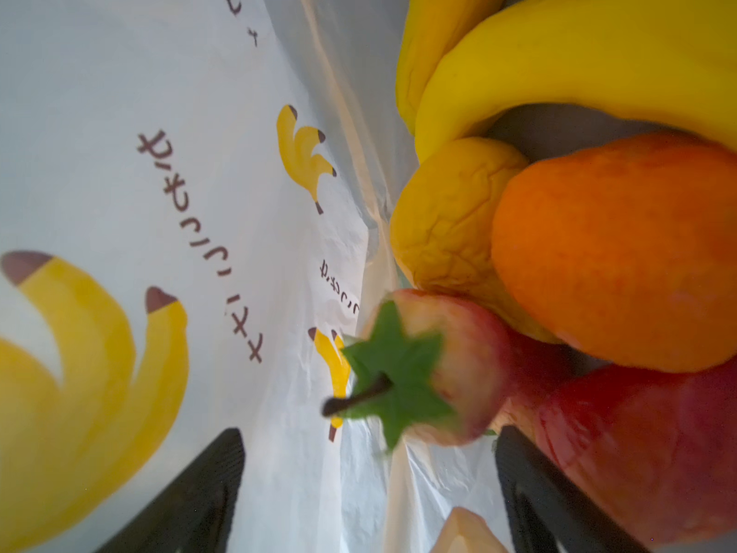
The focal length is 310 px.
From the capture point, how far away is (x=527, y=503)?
8.5cm

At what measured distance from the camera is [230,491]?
0.090 meters

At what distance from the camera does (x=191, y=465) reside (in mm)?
77

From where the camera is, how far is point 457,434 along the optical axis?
92 millimetres

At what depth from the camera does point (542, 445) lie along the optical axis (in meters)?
0.092

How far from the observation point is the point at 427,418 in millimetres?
92

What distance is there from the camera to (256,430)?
0.508 feet
